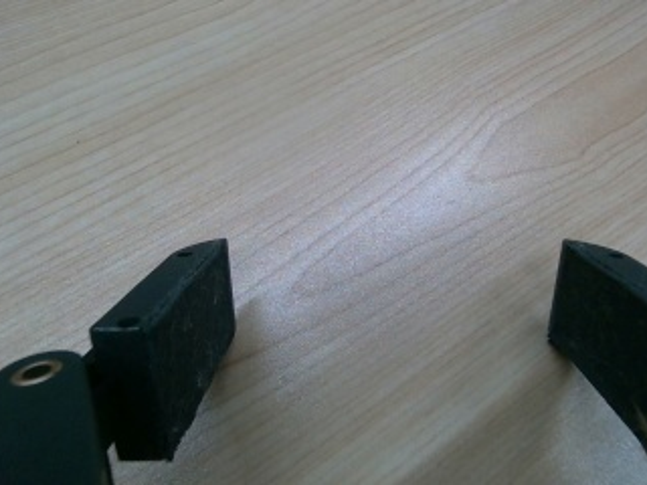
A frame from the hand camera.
Prompt: Looking at this photo, what's the depth of the spot at pixel 510,334 in cm?
Response: 10.3cm

Prompt: Which has the lower depth value, the spot at pixel 393,199 or the spot at pixel 391,445?
Response: the spot at pixel 391,445

Prompt: How much distance separates the camera from the spot at pixel 160,439 in cm?
Response: 6.8cm

Prompt: Is the spot at pixel 534,69 out past 30cm from the camera? Answer yes or no.
Response: no

